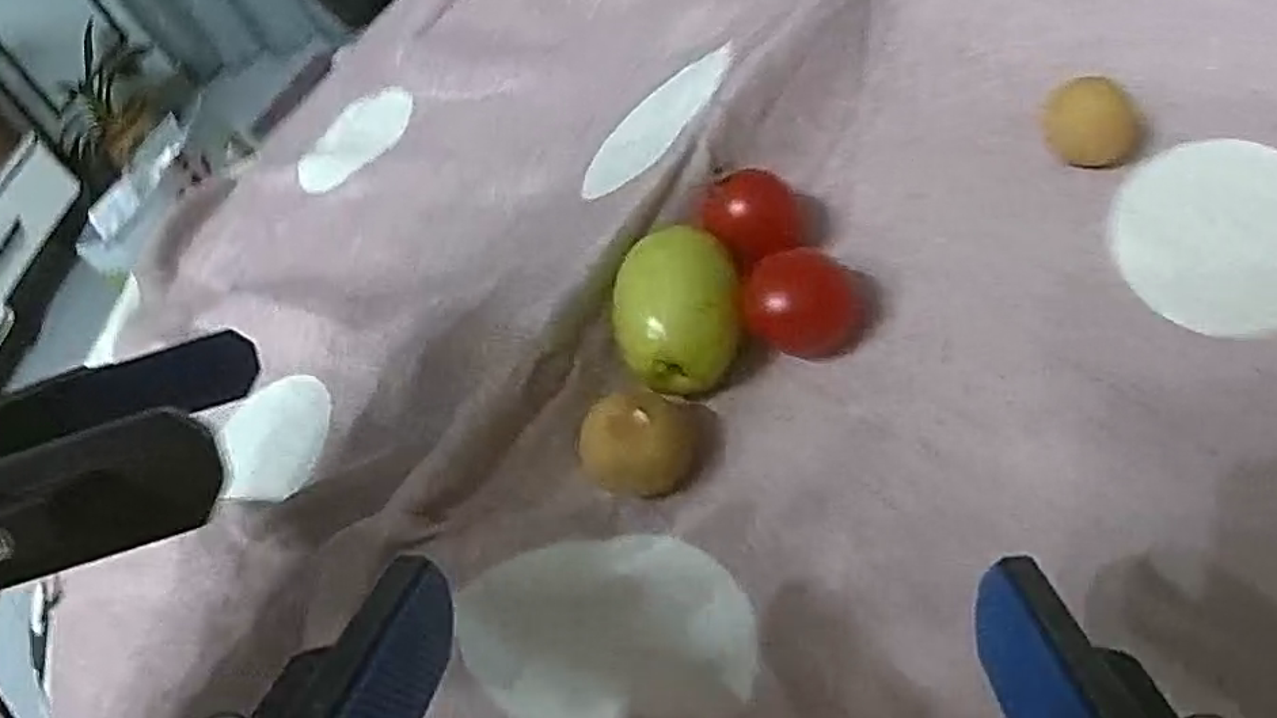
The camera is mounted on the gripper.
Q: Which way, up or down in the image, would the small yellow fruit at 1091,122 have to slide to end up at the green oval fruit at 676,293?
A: down
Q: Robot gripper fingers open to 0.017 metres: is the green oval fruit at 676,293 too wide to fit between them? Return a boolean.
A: true
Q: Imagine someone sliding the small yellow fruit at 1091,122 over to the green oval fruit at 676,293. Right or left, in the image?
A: left
